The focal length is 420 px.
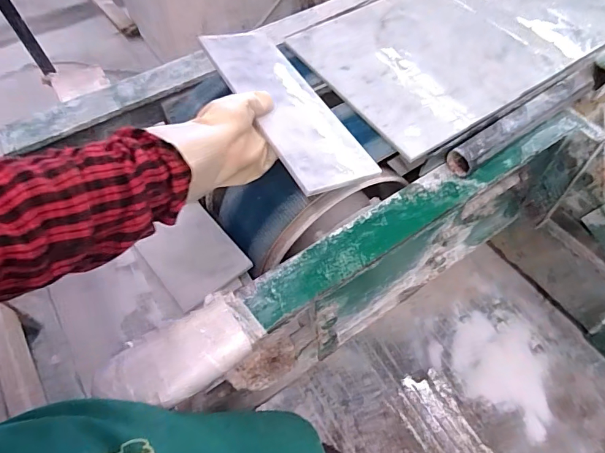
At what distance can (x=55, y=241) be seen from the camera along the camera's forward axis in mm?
335

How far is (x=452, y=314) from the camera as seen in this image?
118.8cm

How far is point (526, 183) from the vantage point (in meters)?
0.69

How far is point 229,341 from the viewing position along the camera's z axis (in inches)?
17.19

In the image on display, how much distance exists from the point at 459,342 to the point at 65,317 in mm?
1138

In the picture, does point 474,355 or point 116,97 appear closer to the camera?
point 116,97

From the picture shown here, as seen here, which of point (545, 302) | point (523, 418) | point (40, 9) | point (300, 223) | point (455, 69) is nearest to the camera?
point (300, 223)

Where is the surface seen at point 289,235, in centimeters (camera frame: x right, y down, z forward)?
(-1.5, 1.2, 53.2)

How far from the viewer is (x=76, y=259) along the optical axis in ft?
1.12

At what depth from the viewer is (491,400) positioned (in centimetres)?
105.8

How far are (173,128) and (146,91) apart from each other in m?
0.31

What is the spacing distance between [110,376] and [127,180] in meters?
0.20

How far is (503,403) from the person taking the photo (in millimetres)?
1053

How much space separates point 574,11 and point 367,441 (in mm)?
998

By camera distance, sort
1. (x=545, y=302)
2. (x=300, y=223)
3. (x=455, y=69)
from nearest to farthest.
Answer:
1. (x=300, y=223)
2. (x=455, y=69)
3. (x=545, y=302)

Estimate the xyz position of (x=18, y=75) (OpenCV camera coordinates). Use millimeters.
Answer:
(-1196, -639, 1856)

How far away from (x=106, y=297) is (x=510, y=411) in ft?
3.89

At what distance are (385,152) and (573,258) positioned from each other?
29.55 inches

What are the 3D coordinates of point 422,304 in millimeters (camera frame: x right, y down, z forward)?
(349, 227, 1209)

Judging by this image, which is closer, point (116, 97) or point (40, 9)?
point (116, 97)

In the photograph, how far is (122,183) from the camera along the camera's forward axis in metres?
0.36

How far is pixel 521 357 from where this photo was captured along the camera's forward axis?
3.658 ft

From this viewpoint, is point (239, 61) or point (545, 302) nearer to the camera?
point (239, 61)
